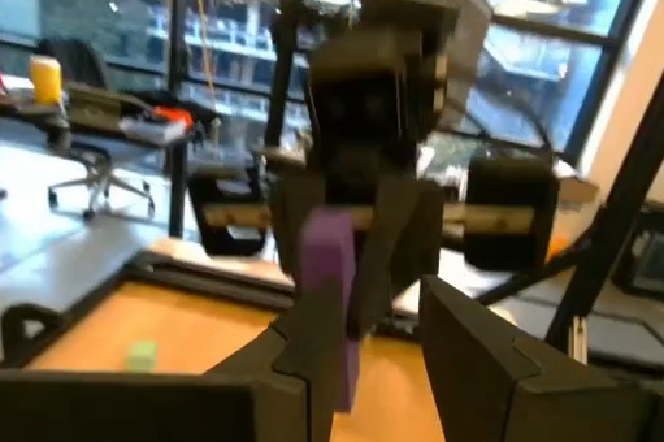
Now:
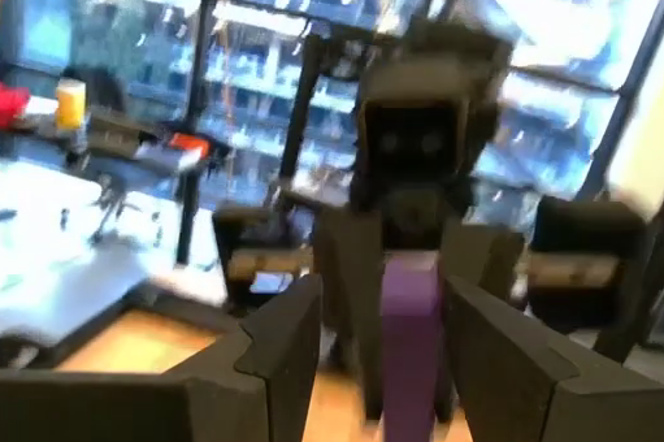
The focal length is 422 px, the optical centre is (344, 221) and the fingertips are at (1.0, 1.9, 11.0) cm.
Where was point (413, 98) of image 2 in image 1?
[351, 70]
